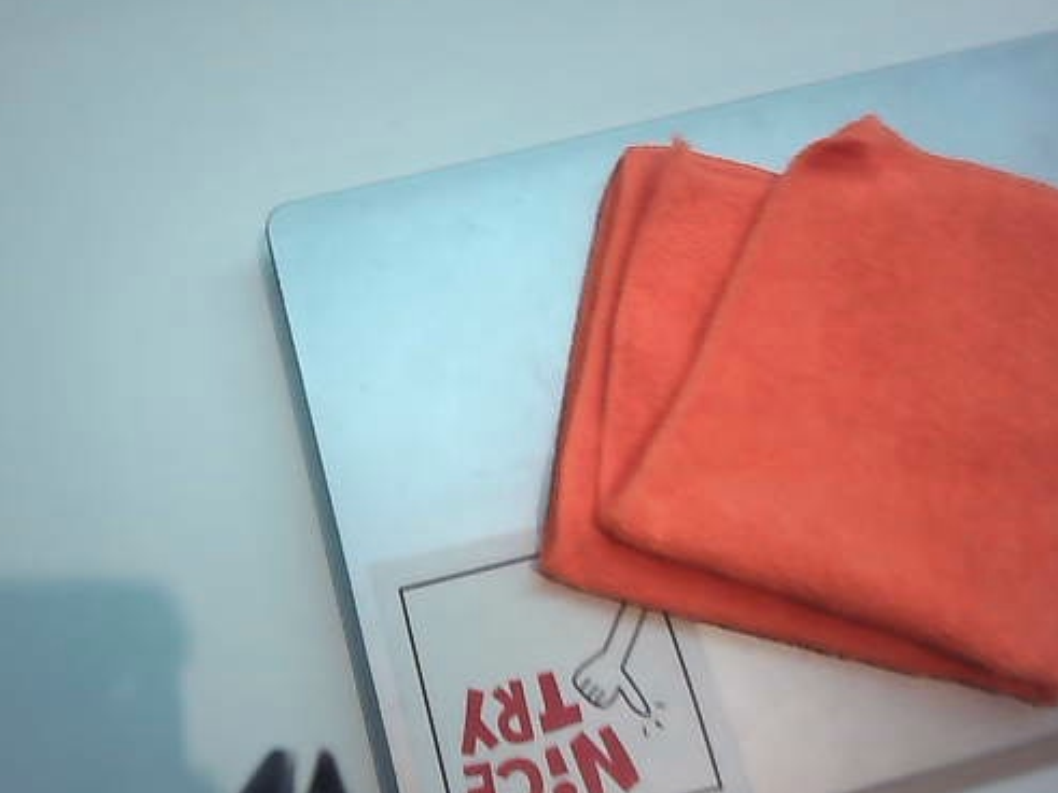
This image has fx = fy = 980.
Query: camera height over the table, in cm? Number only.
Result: 31.9
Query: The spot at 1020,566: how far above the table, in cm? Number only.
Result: 3.9
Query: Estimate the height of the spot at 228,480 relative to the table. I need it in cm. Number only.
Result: 0.0
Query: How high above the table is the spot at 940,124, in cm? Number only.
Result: 2.1
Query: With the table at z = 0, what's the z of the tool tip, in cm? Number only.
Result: 21.7
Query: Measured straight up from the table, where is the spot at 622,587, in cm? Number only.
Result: 3.0
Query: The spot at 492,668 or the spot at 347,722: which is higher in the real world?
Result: spot at 492,668
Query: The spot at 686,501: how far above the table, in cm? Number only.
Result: 4.4
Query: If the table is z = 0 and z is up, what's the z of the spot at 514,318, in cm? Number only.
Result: 2.1
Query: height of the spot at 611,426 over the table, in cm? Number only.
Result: 3.7
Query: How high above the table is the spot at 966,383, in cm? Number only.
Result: 3.8
